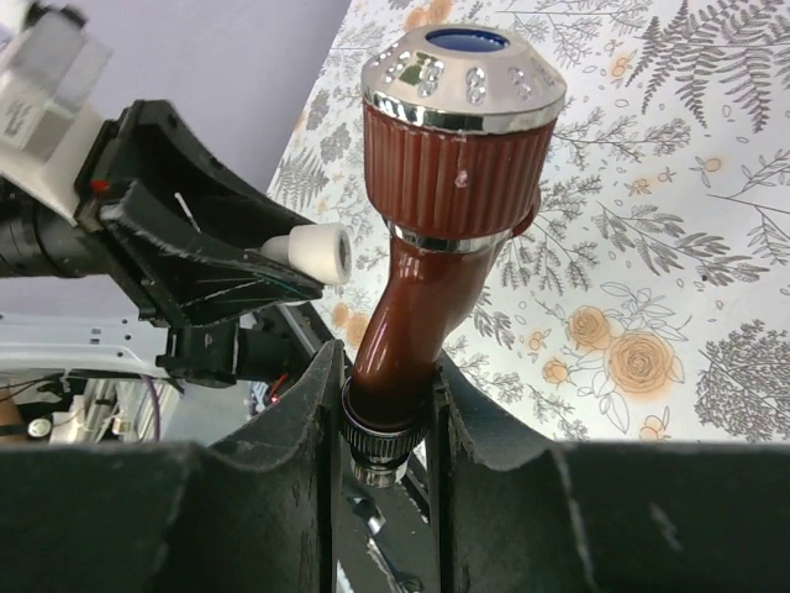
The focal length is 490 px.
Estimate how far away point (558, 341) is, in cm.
34.3
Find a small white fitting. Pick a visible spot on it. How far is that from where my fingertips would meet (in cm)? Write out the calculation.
Where the fingertips would meet: at (386, 355), depth ≈ 14.9 cm
Small white fitting: at (316, 250), depth ≈ 27.9 cm
Forward = object depth - fingertip depth = 27.9 - 14.9 = 13.0 cm
Right of the fingertips ≈ -4.2 cm
Down from the fingertips ≈ -4.5 cm
Straight-line distance = √(forward² + right² + down²) = √(13.0² + (-4.2)² + (-4.5)²) = 14.4 cm
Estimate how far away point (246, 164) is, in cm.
78.1
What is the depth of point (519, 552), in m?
0.05
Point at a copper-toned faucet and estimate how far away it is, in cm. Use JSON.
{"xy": [462, 101], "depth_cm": 8.0}
